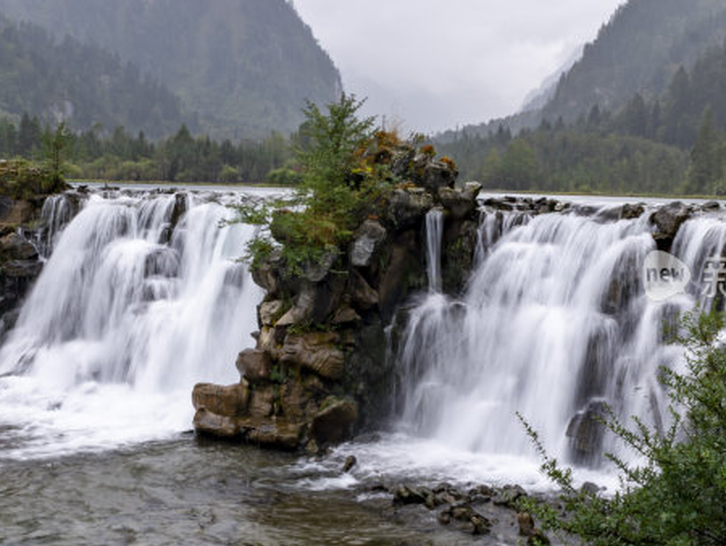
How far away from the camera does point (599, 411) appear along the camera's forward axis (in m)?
15.9

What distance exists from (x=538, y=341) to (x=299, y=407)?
21.0ft

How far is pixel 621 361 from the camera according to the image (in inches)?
651

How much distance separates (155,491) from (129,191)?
18162 mm

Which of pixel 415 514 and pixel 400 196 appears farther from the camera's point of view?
pixel 400 196

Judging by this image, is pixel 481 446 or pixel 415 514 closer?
pixel 415 514

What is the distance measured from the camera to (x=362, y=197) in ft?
60.3

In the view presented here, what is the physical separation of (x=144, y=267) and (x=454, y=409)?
36.5 feet

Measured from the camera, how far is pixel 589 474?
14918 millimetres

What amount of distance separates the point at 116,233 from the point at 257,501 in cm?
1372

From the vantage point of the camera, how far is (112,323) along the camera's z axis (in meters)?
21.3

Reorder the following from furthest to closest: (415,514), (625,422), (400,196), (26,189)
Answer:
(26,189) → (400,196) → (625,422) → (415,514)

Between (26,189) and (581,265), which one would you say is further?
(26,189)

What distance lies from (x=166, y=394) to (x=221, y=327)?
2515 millimetres

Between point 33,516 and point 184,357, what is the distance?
8.49 meters

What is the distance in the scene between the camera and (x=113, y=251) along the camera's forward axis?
889 inches

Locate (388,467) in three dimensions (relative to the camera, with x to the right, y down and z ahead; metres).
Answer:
(0.54, 4.28, 14.97)

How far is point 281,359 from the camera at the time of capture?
16611mm

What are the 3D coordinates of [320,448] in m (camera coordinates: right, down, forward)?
(-1.01, 4.10, 15.89)

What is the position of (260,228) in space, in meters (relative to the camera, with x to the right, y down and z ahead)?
(-2.91, -1.25, 19.19)

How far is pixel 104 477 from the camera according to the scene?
13.6 metres

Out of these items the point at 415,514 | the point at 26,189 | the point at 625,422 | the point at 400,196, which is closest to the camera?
the point at 415,514

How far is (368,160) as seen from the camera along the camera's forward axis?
19793 millimetres
